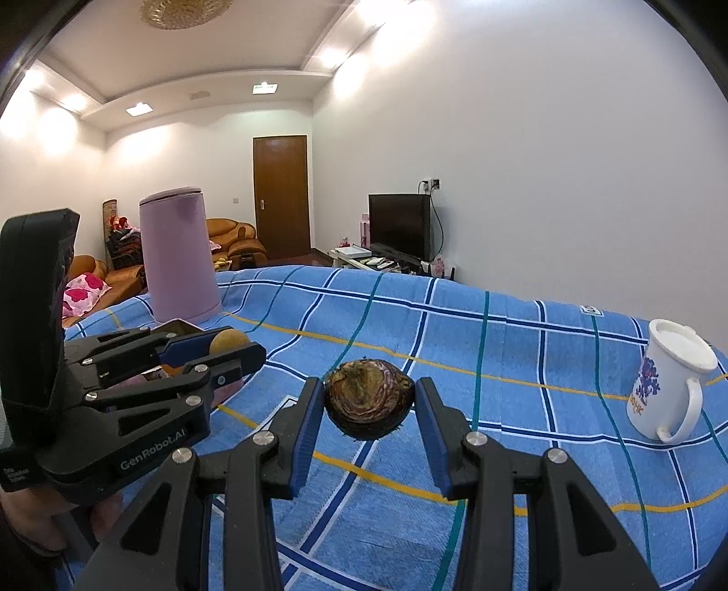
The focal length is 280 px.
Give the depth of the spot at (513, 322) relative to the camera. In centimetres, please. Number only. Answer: 30
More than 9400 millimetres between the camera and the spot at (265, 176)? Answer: No
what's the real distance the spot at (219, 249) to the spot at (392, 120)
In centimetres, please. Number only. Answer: 264
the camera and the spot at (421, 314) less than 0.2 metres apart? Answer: No
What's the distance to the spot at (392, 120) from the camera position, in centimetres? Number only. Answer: 193
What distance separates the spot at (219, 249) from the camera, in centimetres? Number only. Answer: 325
